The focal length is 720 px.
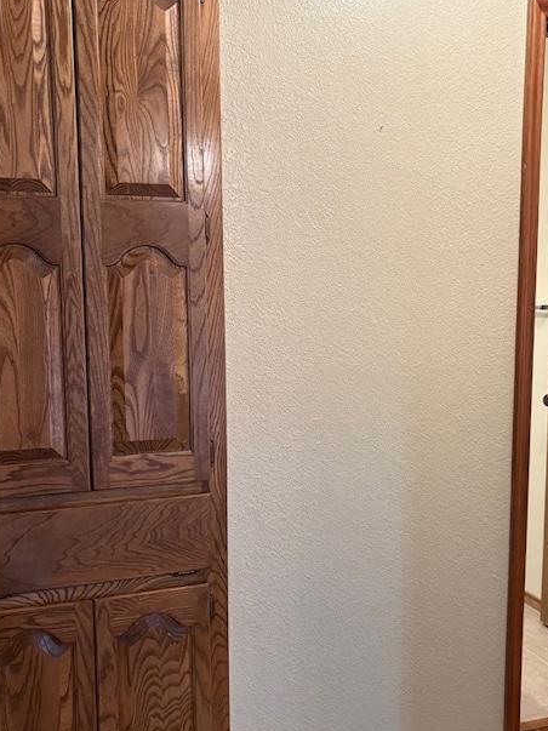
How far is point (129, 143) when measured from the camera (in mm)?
1741

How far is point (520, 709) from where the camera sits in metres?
2.36

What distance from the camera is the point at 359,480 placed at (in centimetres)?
203

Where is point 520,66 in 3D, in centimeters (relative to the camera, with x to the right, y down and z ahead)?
(70, -85, 207)

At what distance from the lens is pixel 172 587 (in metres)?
1.84

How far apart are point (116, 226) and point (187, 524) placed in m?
0.77

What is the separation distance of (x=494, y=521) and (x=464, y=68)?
1313 millimetres

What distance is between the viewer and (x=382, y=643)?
207cm

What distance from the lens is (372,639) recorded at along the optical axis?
206 cm

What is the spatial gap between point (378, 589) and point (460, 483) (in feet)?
1.30

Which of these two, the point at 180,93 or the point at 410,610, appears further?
the point at 410,610

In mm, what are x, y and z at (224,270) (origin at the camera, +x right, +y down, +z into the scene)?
(-125, -242, 1861)

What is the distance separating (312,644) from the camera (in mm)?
2007

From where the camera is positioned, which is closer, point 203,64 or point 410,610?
point 203,64

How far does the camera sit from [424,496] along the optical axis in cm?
210

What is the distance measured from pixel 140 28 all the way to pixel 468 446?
1.42 m

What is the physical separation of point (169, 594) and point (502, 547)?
1.03m

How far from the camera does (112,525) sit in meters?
1.79

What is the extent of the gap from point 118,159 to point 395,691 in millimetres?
1665

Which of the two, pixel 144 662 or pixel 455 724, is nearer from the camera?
pixel 144 662

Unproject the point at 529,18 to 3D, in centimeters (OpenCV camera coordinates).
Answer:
(72, -98, 206)
